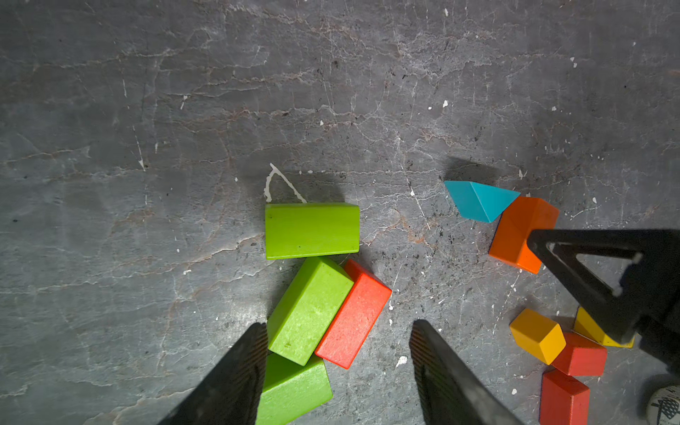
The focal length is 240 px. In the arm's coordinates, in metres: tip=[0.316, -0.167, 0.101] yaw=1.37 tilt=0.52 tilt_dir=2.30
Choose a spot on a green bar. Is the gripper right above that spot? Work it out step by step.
Green bar: pixel (309, 309)
Going straight down, the gripper lands at: (309, 285)
Offset right in the image: about 0.000 m
Offset up in the image: about -0.014 m
Image right, in the arm's axes = (cos(yaw), sin(yaw)) = (cos(1.37), sin(1.37)) = (0.199, 0.980)
Image up, in the arm's axes = (-sin(yaw), cos(yaw)) = (-0.980, 0.199)
Move = offset right * image right + offset up * image up = 0.000 * (0.199, 0.980) + (-0.014) * (-0.980, 0.199) = (0.014, -0.003) m
Target = tip + move = (0.316, -0.167) + (0.014, -0.003) = (0.330, -0.170) m
Length of the move = sqrt(0.014^2 + (-0.003)^2) = 0.014 m
Lined up (within 0.02 m)? 0.014 < 0.02, so yes
